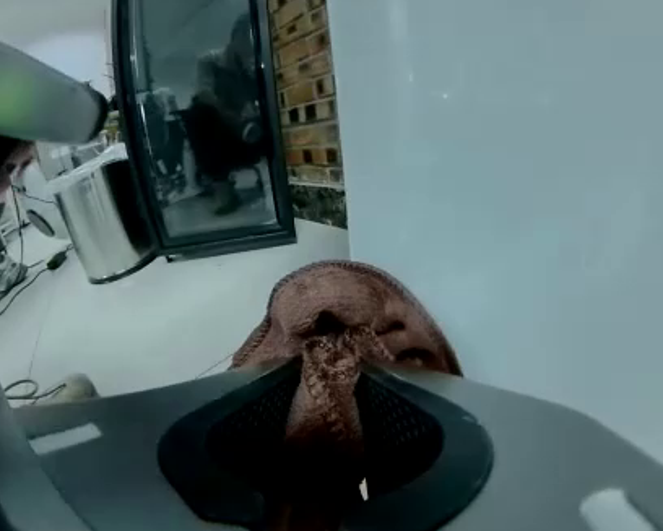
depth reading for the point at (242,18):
359 millimetres
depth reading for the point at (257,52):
398 millimetres
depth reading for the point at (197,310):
429 millimetres
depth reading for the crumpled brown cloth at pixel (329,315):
104 millimetres
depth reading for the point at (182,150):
477 millimetres
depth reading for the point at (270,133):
487 millimetres
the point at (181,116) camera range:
441 millimetres
